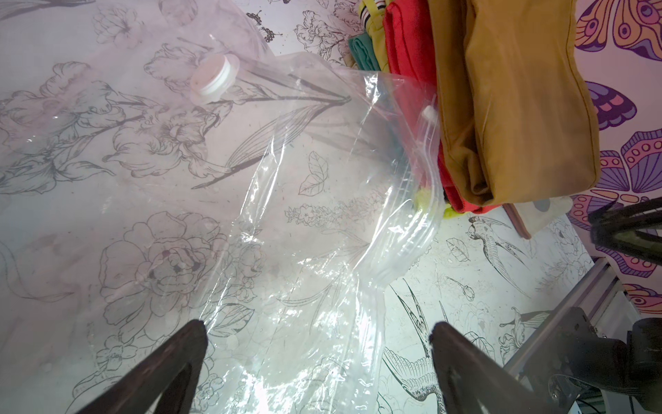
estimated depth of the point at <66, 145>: 0.217 metres
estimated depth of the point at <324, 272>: 0.272 metres
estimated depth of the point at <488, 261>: 0.382 metres
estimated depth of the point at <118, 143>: 0.234 metres
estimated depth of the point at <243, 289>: 0.236 metres
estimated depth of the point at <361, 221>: 0.314 metres
